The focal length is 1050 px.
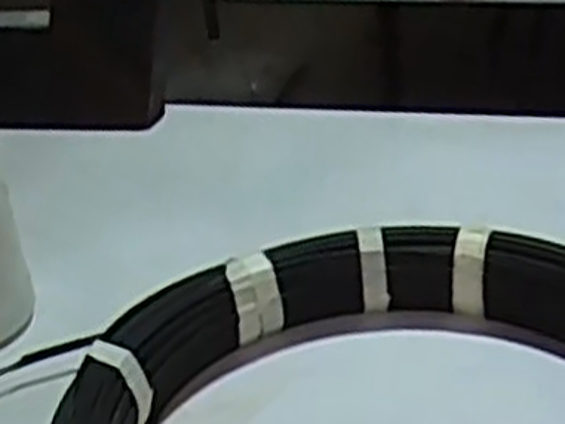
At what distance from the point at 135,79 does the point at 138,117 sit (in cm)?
1.4

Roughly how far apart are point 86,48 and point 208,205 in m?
0.35

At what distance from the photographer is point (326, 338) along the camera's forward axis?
55.7 centimetres

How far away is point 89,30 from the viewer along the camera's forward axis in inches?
13.66

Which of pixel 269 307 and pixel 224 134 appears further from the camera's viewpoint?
pixel 224 134

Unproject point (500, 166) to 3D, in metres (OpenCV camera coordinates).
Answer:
(0.147, -0.031, 0.703)

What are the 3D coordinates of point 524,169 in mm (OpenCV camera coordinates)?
(162, -28, 698)

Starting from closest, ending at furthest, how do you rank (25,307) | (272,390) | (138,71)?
(138,71) < (272,390) < (25,307)

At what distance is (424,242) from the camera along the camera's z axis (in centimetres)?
53.8

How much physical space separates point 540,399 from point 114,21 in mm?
279

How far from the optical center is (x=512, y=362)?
518mm

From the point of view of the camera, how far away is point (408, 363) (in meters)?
0.53

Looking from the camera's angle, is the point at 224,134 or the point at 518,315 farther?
the point at 224,134

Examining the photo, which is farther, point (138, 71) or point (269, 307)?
point (269, 307)

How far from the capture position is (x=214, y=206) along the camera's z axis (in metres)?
0.70

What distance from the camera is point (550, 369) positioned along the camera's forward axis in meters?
0.51

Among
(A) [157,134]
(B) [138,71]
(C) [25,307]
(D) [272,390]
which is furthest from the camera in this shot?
(A) [157,134]

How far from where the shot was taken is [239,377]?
522 millimetres

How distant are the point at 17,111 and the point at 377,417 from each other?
23.1cm

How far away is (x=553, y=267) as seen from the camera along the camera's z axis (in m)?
0.51

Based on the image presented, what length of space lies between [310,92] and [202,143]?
1883mm

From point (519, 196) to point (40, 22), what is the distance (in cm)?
40.5

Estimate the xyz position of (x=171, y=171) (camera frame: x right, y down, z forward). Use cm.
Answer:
(-7.2, -2.7, 69.2)
